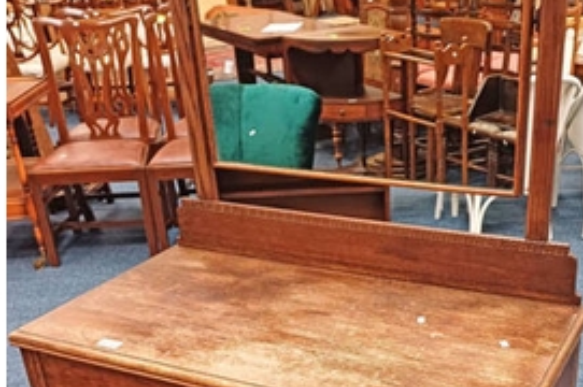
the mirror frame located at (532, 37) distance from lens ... 1.692 m
